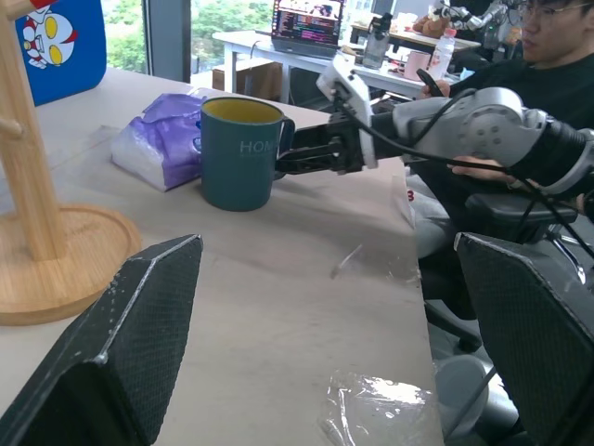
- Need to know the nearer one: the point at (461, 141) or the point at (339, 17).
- the point at (461, 141)
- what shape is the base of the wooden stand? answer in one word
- round
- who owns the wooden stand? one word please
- unknown
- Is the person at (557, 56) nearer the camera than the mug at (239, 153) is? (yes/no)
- no
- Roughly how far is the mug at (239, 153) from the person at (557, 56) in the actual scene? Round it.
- 0.91 meters
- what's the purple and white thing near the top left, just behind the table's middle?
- a soft plastic package
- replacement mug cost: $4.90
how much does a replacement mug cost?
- a replacement mug costs $4.90.
